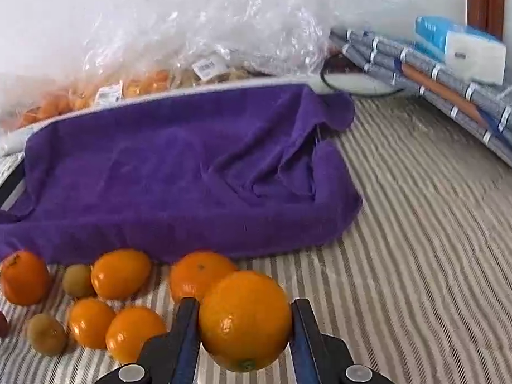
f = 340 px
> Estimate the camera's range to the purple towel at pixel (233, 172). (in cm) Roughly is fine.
29 cm
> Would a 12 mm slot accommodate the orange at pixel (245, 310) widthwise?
no
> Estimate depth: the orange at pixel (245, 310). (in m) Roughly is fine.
0.10 m
